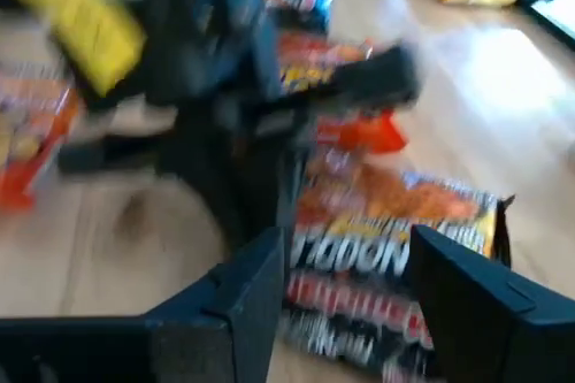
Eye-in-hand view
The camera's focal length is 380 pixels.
alignment move for the packet @ (7, 112)? Left: 0.201 meters; up: 0.013 meters.
What depth does the camera see the packet @ (7, 112) at? 0.228 meters.
